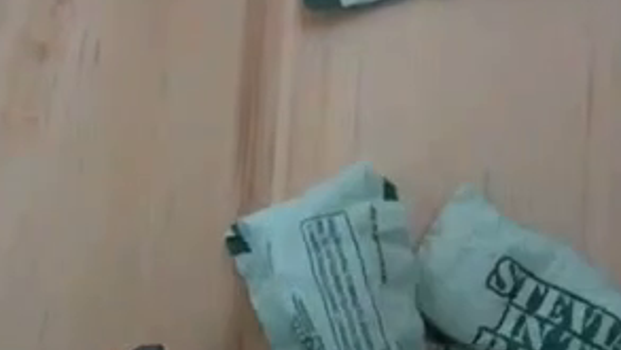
> How far away from the viewer does pixel 342,206 sit?
approximately 4.5 inches
> How far are pixel 619,264 and pixel 56,41 from each other?
approximately 4.2 inches
> What's the distance from my viewpoint to pixel 56,41?
approximately 4.9 inches
> How far does pixel 357,249 lie from the point of view of this shot?
approximately 4.3 inches
